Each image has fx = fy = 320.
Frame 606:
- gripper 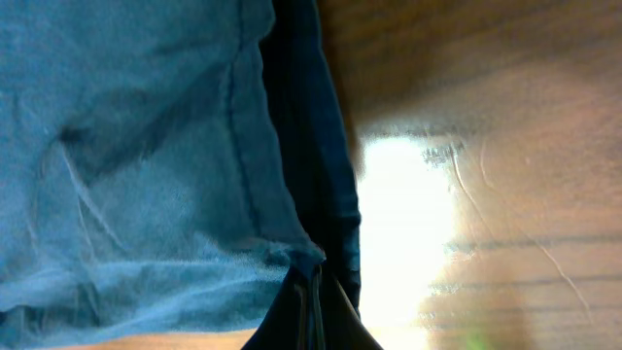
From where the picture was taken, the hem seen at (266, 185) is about 120 millimeters away.
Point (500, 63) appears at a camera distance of 87 millimeters.
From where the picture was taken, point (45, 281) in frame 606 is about 178 millimeters away.
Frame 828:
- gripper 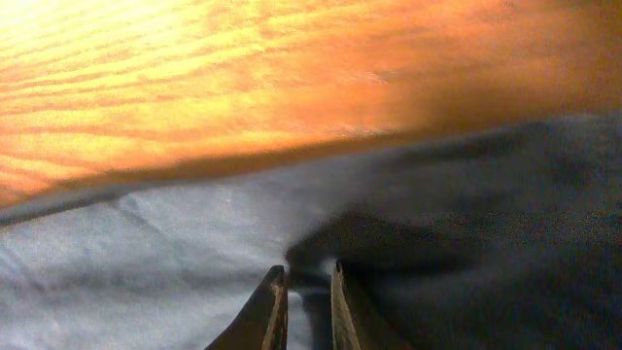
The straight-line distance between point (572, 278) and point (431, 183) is 38 millimeters.
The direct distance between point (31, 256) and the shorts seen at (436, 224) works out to 212 millimeters.
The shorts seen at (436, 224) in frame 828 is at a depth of 86 millimeters.
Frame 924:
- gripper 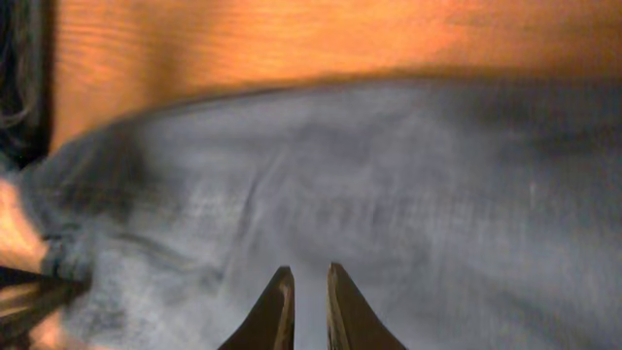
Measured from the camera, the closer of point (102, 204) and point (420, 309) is point (420, 309).
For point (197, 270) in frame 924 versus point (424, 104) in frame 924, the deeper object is point (197, 270) in frame 924.
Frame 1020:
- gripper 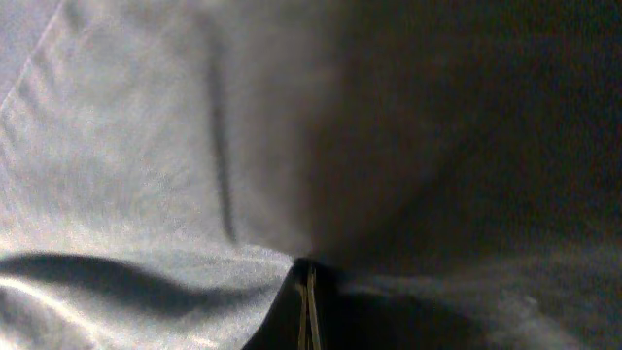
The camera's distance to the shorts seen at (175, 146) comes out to 109 millimeters.
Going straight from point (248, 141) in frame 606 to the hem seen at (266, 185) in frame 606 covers 18 millimeters.
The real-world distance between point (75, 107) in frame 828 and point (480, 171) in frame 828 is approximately 176 millimeters.
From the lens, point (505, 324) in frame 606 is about 138 millimeters away.
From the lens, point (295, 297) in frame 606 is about 72 millimeters away.
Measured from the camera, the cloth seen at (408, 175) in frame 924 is 190 millimeters away.
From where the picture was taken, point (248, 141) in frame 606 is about 114 millimeters away.
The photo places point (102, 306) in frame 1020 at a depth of 153 millimeters.
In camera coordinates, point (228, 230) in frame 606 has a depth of 131 millimeters.
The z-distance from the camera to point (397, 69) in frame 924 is 188 millimeters.
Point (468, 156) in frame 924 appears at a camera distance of 174 millimeters.
